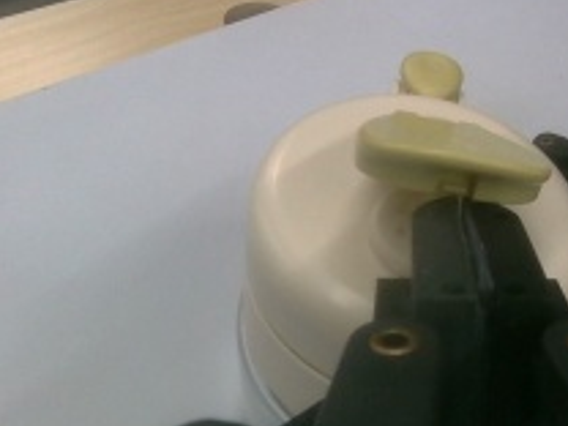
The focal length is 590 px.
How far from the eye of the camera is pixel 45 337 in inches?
9.25

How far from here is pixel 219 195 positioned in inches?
11.14

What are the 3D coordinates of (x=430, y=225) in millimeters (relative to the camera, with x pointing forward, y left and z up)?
(92, -23, -2)

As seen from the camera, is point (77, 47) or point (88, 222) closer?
point (88, 222)

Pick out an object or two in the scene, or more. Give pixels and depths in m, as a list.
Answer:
- lid handle (451, 151): 0.094 m

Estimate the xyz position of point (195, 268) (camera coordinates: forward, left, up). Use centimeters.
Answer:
(25.5, 3.5, -2.3)

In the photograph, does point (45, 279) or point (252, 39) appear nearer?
point (45, 279)

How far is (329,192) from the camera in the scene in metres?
0.116

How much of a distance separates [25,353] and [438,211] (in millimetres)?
184

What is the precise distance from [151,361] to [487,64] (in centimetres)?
26.9

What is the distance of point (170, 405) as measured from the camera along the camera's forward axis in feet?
0.713

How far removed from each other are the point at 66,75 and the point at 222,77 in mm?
95

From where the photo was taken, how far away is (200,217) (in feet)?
0.898

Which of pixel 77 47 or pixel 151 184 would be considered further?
pixel 77 47

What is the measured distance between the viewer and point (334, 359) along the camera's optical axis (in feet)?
0.350

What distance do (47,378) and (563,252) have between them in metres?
0.185

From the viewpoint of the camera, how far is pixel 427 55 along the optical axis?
17.1 cm

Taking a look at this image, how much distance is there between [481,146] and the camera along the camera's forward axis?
0.097 metres
